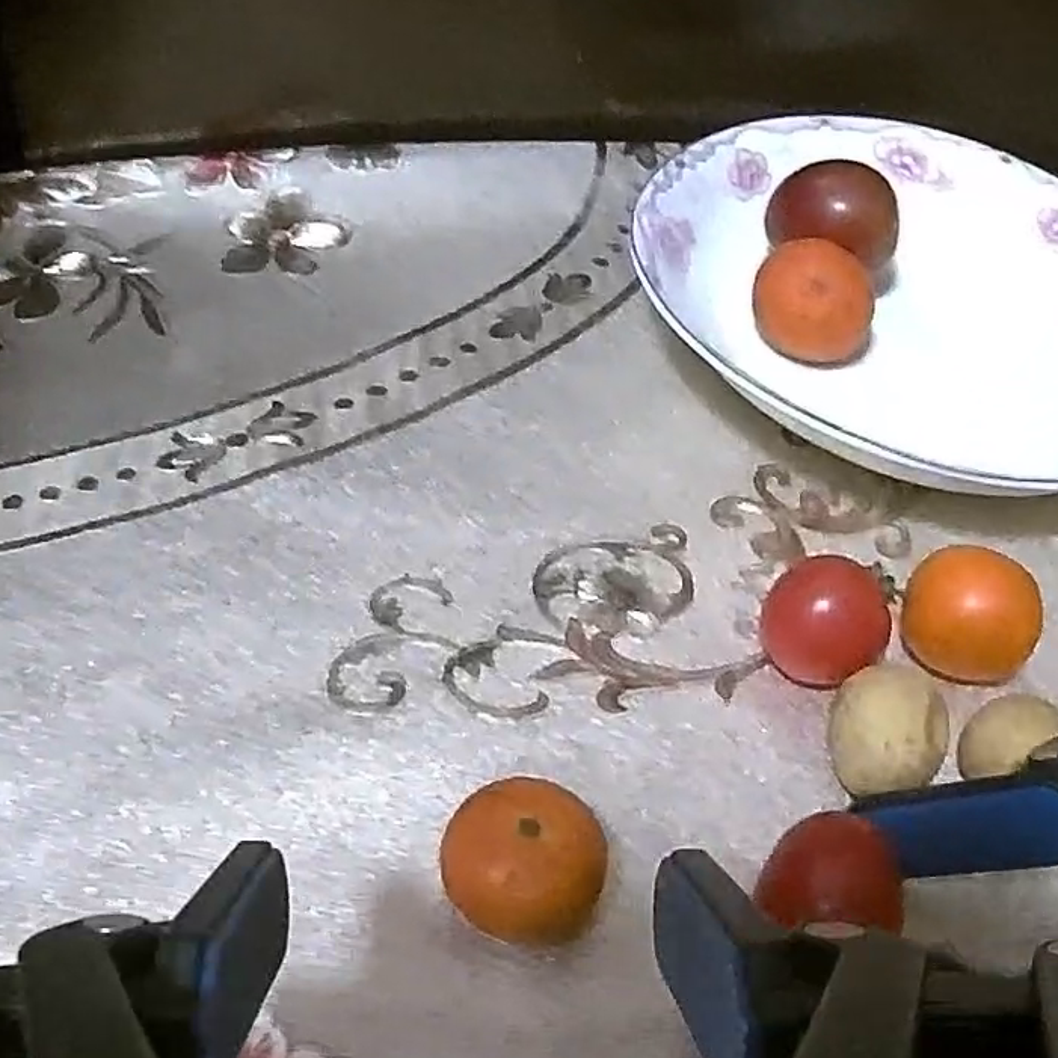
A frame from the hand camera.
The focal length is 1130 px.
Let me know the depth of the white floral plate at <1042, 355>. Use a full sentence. The distance from the camera to the white floral plate at <1042, 355> is 31.2 centimeters.
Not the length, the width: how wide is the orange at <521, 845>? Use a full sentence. From the image, the width of the orange at <521, 845> is estimated at 3.0 centimeters.
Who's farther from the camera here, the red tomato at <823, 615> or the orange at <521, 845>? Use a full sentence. Of the red tomato at <823, 615> and the orange at <521, 845>, the camera is farther from the red tomato.
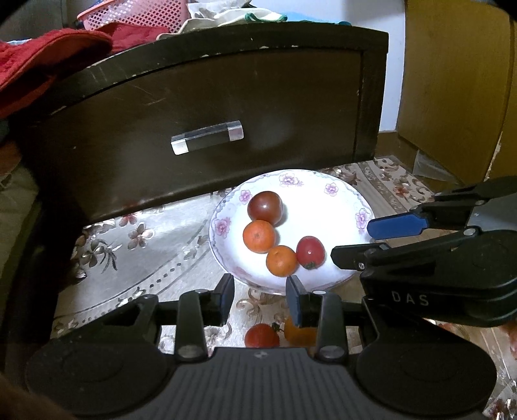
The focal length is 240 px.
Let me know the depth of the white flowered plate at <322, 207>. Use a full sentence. The distance from the camera to the white flowered plate at <322, 207> is 29.4 centimeters.
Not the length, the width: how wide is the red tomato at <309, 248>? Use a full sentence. From the image, the width of the red tomato at <309, 248> is estimated at 2.9 centimeters.
